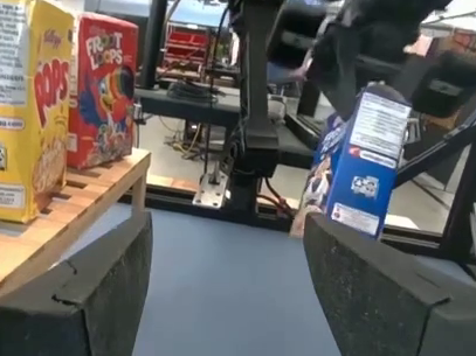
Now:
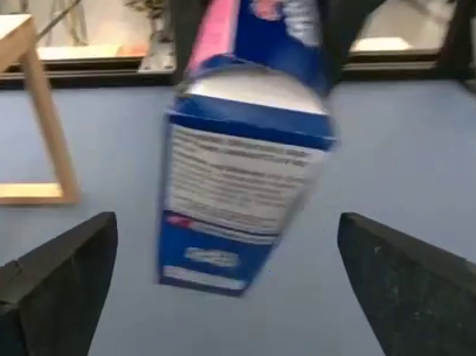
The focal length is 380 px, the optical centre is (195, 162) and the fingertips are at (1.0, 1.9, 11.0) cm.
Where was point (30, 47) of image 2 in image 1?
[145, 172]
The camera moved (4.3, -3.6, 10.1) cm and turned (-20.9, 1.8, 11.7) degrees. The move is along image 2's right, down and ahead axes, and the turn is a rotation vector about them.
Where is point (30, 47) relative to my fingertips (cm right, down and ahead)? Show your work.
Same point in image 1: (145, 172)
Lens distortion: small
With the camera's turn undone = (145, 172) rotated by (20.9, -1.8, -11.7) degrees = (118, 41)
Parallax in x = 118 − 30 = 88 px
Pixels from centre = 118 − 195 = -77 px
Depth = (focal length × move right − pixels from centre × move ahead) ÷ parallax = (380 × 4.3 − (-77) × 10.1) ÷ 88 = (1634 − (-777.7)) ÷ 88 = 2411.7 ÷ 88 = 27.4 cm
Right of the camera = (x − centre x) × depth ÷ focal length = (30 − 195) × 27.4 ÷ 380 = -11.9 cm
Down from the camera = (y − centre y) × depth ÷ focal length = (47 − 162) × 27.4 ÷ 380 = -8.3 cm
Offset = (right, down, depth) − fingertips = (-11.9, -8.3, 27.4) − (1.0, 1.9, 11.0) = (-12.9, -10.2, 16.4) cm
Between the fingers? no
